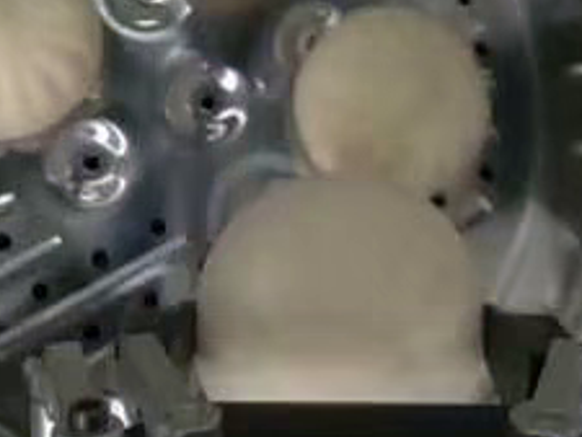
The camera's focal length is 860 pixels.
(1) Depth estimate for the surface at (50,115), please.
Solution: I'd say 31.1 centimeters.
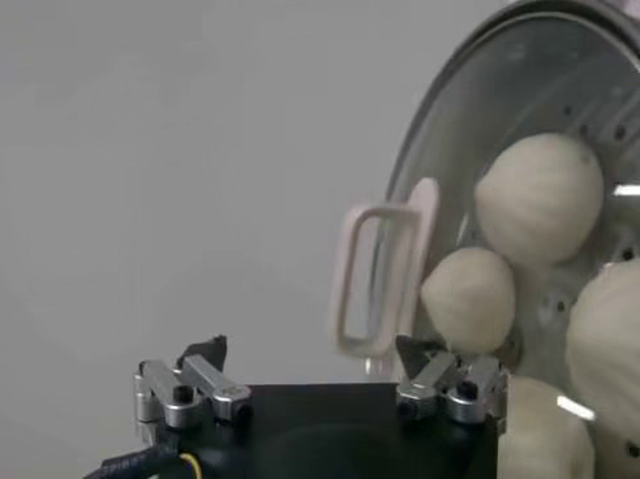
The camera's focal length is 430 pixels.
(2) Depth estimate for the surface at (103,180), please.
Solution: I'd say 52.1 centimeters.
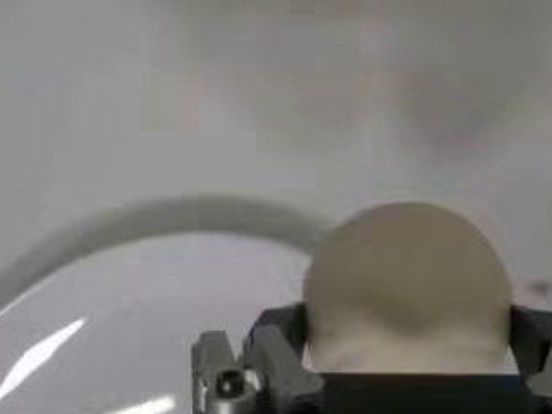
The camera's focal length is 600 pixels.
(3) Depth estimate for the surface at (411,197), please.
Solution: I'd say 39.4 centimeters.
